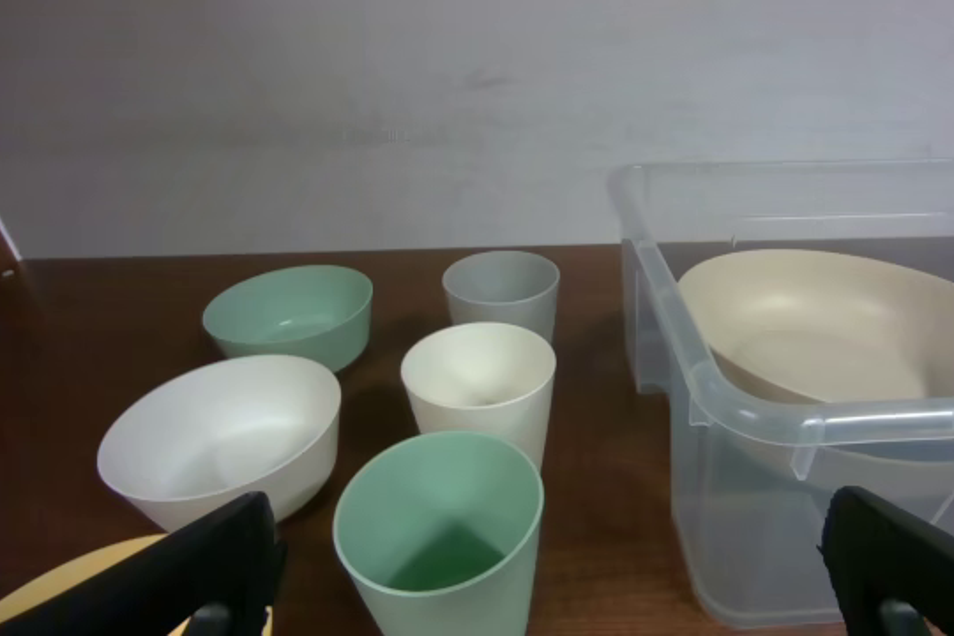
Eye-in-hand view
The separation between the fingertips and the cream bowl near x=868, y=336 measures 38 centimeters.
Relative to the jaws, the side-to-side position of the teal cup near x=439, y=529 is 5 centimeters to the left.
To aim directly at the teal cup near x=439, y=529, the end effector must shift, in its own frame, down.
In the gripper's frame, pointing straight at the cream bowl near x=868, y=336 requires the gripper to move down.
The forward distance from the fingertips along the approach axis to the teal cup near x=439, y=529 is 12 centimeters.
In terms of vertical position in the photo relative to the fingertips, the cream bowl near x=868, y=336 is further up.
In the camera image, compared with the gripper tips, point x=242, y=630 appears lower.
